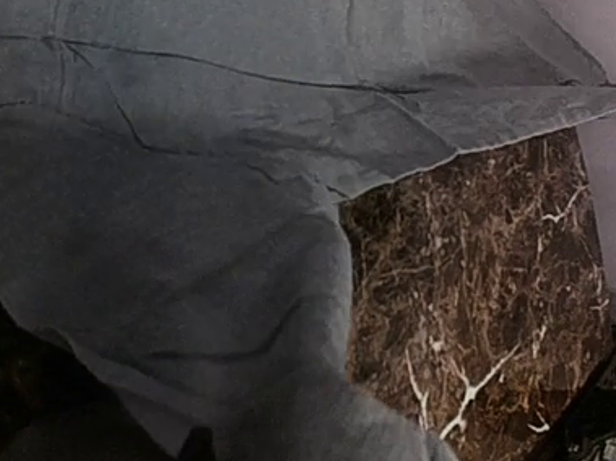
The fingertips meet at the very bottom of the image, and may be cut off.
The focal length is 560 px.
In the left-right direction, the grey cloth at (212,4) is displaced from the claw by 0.020 m to the left.
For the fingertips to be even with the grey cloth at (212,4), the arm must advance 0.262 m.
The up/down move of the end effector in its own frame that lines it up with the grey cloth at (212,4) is 0.037 m up.
